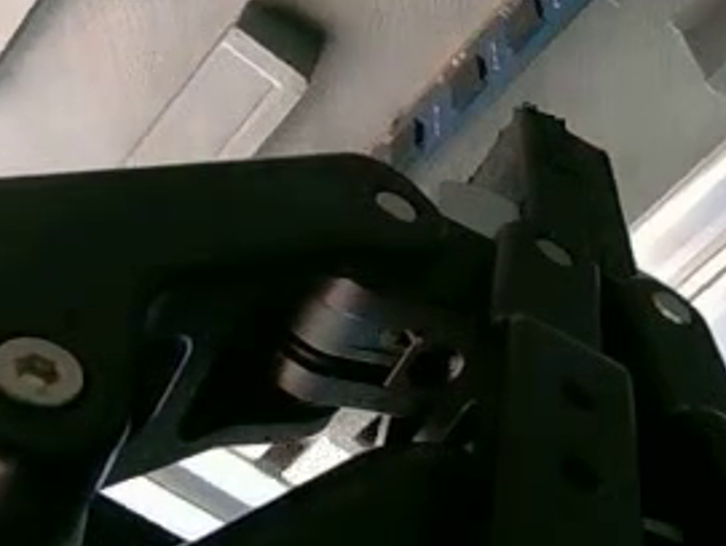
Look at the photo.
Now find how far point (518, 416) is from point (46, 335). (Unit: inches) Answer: Approximately 1.5 inches.
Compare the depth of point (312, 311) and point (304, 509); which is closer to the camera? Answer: Point (304, 509).
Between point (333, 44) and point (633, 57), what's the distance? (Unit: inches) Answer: Approximately 2.3 inches.
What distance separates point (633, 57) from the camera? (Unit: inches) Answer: Approximately 8.0 inches.
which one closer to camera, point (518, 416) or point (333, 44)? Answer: Point (518, 416).
